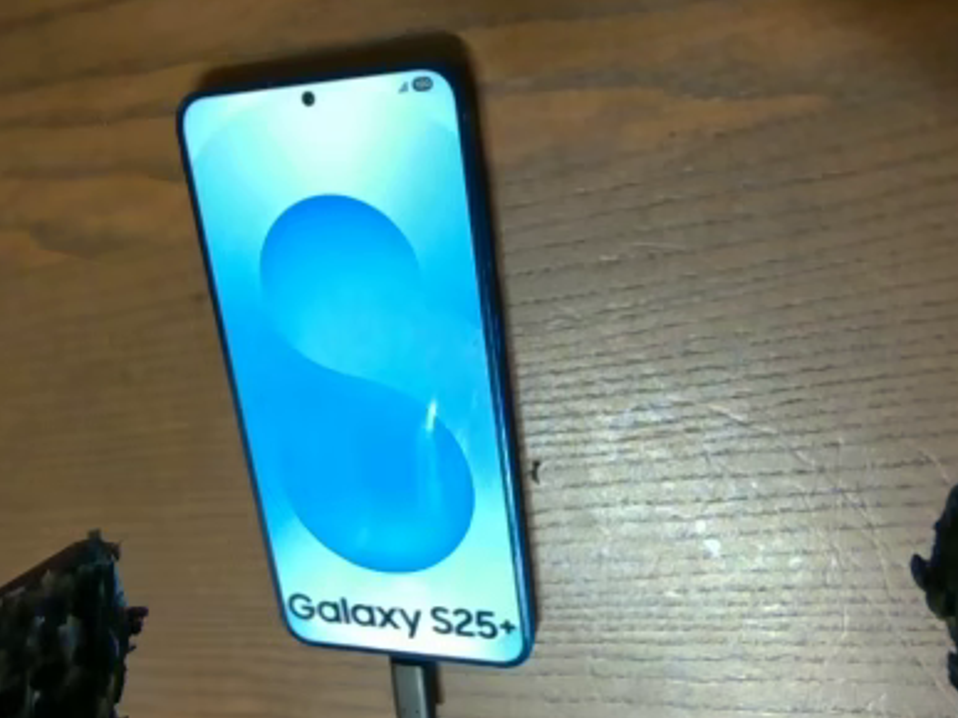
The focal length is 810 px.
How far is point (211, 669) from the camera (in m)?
0.251
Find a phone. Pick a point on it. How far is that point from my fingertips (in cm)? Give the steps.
Where the fingertips would meet: pixel (495, 590), depth ≈ 9.5 cm
Phone: pixel (332, 152), depth ≈ 18.4 cm
Ahead = object depth - fingertip depth = 18.4 - 9.5 = 8.9 cm
Right of the fingertips ≈ -3.7 cm
Down from the fingertips ≈ -6.8 cm
Distance = √(ahead² + right² + down²) = √(8.9² + (-3.7)² + (-6.8)²) = 11.8 cm
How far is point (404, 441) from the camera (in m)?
0.200
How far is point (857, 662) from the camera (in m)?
0.193
